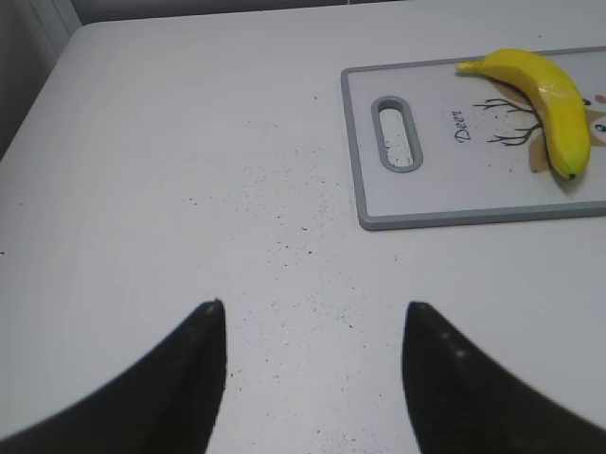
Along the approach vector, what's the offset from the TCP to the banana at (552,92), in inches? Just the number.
13.5
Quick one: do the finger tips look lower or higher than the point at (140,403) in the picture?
higher
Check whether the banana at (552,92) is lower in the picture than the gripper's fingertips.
no
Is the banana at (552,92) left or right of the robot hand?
right
